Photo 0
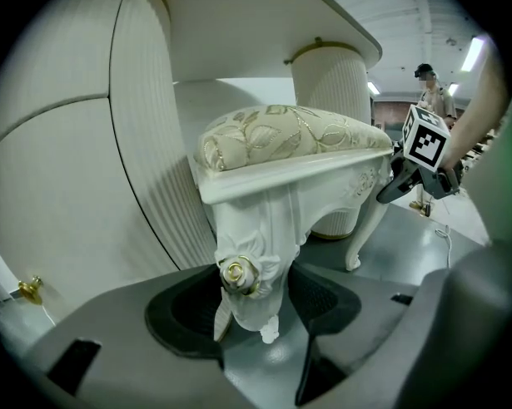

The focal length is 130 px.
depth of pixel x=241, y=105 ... 513mm
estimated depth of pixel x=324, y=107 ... 314mm
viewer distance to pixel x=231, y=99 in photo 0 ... 479mm
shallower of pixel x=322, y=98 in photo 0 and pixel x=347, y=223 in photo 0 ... Pixel x=322, y=98 in photo 0
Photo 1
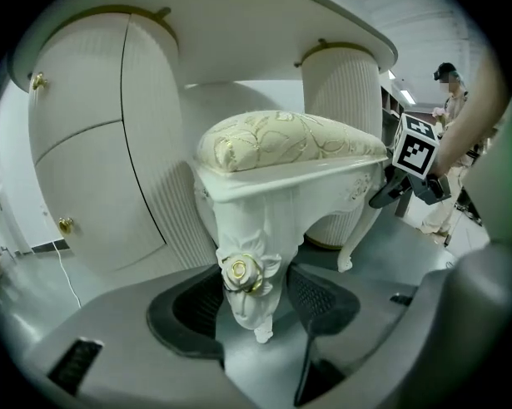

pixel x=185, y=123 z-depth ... 491mm
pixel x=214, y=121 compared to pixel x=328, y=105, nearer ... Pixel x=328, y=105
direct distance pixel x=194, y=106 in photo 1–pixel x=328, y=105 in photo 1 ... 562mm
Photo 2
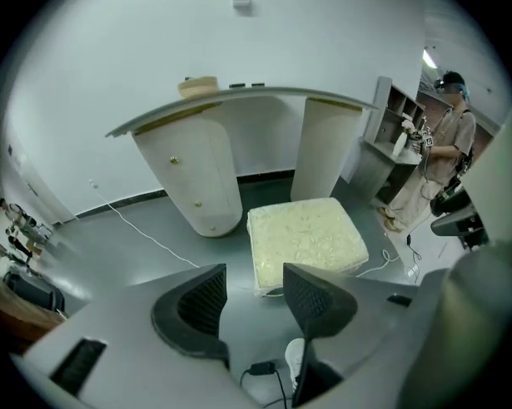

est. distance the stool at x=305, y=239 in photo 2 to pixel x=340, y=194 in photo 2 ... 874mm
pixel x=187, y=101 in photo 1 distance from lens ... 445mm
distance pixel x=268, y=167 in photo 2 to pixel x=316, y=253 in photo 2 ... 862mm
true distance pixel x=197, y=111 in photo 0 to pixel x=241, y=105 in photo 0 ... 213mm
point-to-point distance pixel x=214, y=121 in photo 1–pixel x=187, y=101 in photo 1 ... 170mm
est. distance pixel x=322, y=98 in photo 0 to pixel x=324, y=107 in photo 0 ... 31mm
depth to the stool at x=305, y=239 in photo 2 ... 337mm
